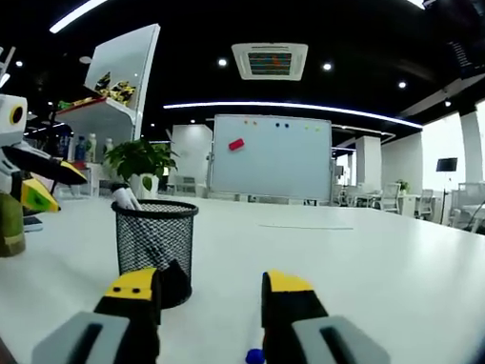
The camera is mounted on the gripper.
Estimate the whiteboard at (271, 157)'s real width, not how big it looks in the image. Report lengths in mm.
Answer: My estimate is 587mm.
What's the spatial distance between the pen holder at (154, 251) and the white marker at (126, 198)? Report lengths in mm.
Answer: I'd say 61mm.
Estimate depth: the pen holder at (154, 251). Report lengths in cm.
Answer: Estimated at 15.7cm.
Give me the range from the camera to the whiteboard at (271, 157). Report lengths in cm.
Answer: Looks like 137.7cm.
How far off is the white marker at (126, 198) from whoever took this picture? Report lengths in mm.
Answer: It's roughly 183mm from the lens.
